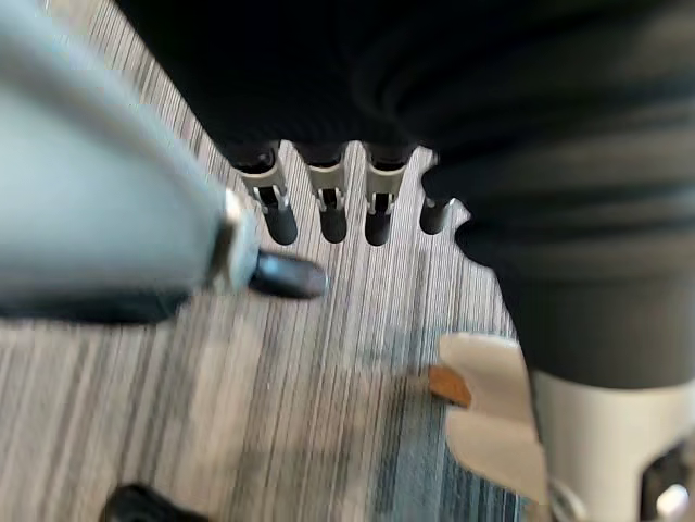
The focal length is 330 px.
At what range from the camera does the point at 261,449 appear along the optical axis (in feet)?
1.497

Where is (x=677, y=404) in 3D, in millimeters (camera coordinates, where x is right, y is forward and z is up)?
(68, 69, -28)

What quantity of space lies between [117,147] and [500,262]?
14.4 cm

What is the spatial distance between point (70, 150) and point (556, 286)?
0.149m

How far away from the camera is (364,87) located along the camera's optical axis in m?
0.065

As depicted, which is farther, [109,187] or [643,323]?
[109,187]

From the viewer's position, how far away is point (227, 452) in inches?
17.68

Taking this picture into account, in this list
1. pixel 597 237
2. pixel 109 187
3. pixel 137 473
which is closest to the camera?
pixel 597 237

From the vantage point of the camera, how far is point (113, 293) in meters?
0.163

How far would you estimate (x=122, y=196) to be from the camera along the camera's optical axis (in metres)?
0.135

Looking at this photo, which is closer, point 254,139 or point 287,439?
point 254,139

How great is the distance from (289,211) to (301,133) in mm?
75

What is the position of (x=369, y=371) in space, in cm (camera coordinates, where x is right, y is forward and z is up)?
(2.1, 50.6, -15.4)

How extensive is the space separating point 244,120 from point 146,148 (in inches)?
3.40

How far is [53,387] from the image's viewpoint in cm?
43.1

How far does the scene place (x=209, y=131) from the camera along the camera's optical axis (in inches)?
3.57

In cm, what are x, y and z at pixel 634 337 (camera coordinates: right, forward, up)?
(5.2, 6.1, -1.2)

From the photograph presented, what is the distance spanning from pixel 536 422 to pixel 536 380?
0.052ft

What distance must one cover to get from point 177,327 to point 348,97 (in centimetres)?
48.9

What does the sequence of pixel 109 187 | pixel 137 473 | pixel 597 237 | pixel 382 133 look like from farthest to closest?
pixel 137 473 → pixel 109 187 → pixel 382 133 → pixel 597 237

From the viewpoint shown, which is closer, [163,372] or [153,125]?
[153,125]

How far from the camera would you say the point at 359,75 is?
6.3cm

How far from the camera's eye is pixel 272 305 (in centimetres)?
50.1
